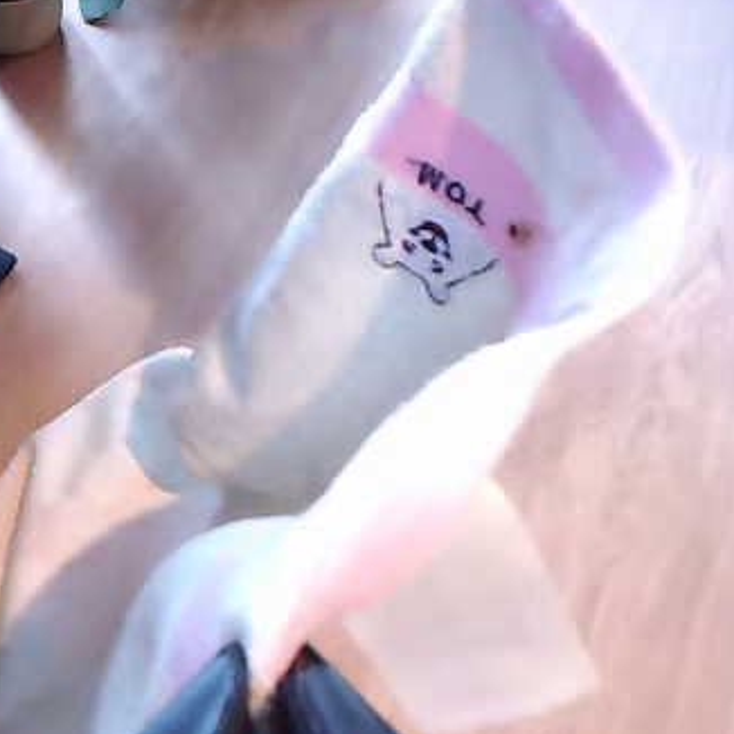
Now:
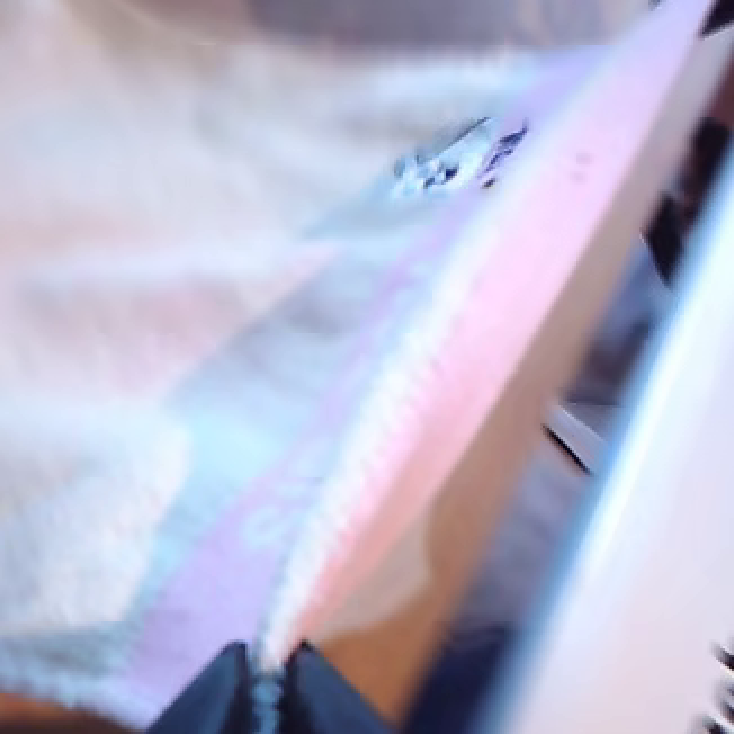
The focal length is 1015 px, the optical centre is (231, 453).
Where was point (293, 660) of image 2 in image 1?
on the gripper
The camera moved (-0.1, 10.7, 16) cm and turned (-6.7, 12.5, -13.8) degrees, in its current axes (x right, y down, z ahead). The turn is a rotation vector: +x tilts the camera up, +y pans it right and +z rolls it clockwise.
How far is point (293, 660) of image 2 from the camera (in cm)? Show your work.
In image 1: it moves with the camera, so can't triangulate
Depth ≈ 12.3 cm
